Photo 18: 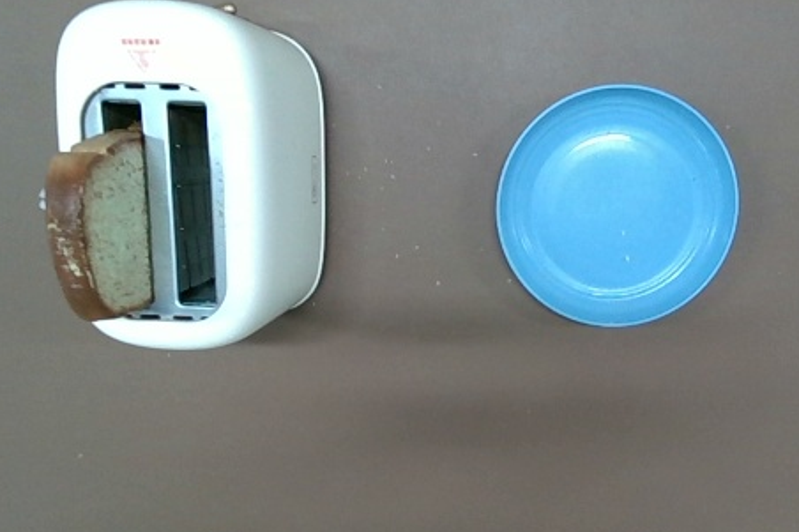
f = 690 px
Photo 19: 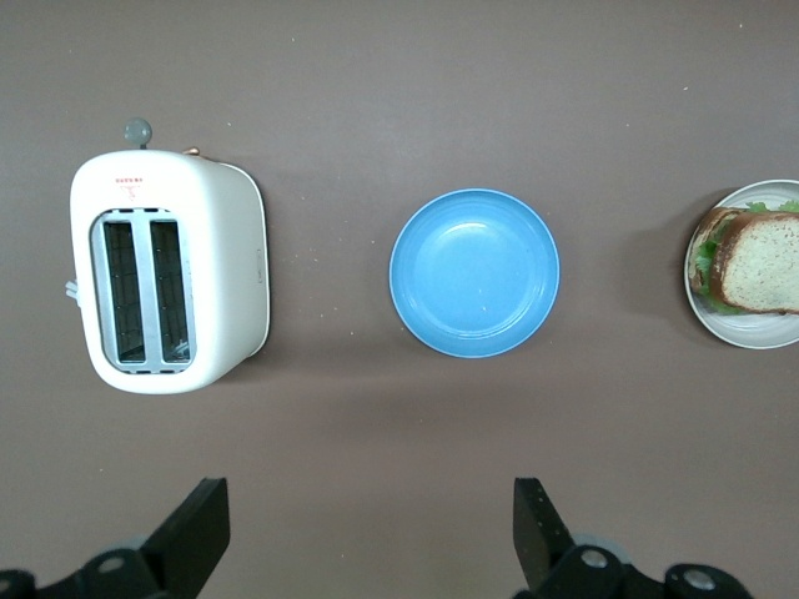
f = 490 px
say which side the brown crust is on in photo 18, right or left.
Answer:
left
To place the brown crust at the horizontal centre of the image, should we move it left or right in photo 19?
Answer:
left
